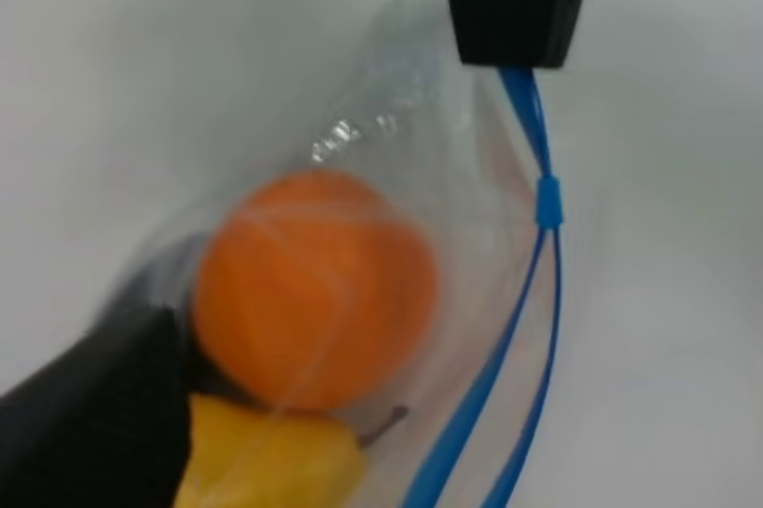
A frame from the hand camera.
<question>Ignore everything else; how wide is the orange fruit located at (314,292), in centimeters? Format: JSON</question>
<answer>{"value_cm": 7.8}</answer>
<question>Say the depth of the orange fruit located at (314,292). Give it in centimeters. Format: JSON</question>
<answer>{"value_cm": 30.5}</answer>
